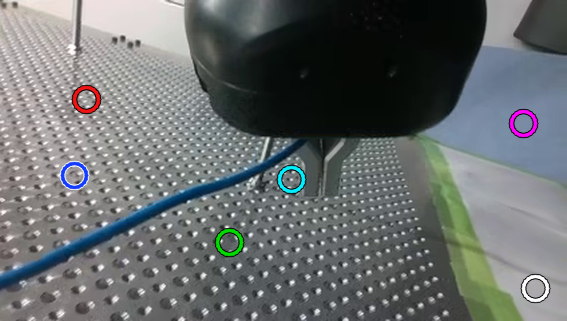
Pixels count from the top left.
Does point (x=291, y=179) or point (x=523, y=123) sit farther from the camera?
point (x=523, y=123)

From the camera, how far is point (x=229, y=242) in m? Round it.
0.31

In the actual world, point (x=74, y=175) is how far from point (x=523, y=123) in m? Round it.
0.94

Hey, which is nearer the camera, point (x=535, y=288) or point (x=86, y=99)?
point (x=535, y=288)

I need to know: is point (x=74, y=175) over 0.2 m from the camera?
Yes.

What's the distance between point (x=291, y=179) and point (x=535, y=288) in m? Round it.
0.26

